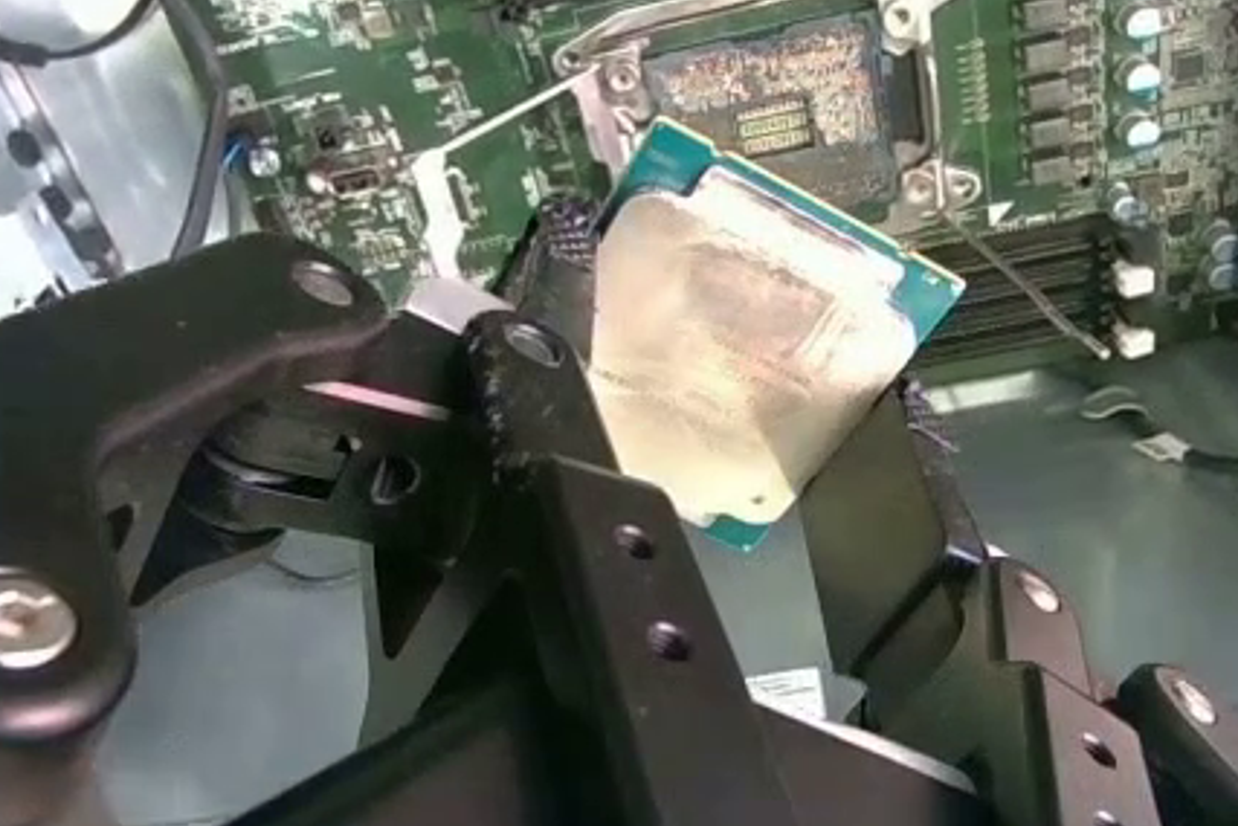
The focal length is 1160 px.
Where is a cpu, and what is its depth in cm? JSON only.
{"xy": [740, 343], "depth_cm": 14.6}
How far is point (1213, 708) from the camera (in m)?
0.111
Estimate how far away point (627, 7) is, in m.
0.282
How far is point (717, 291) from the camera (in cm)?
14.2
